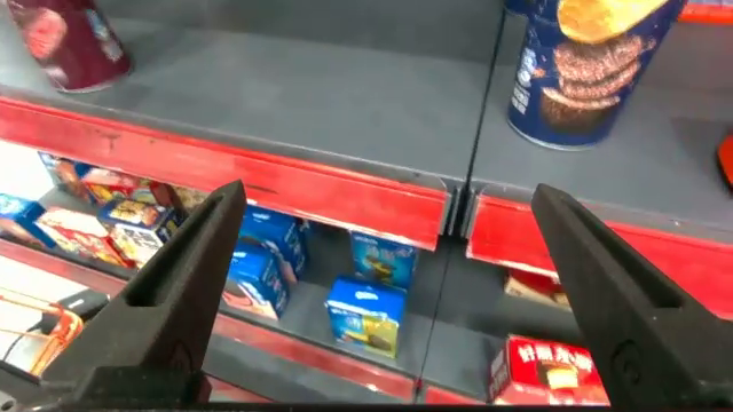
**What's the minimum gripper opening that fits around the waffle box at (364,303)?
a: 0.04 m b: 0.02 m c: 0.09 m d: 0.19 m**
c

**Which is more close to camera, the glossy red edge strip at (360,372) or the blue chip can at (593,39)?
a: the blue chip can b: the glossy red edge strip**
a

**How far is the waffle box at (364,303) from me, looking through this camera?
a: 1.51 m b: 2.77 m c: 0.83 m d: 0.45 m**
d

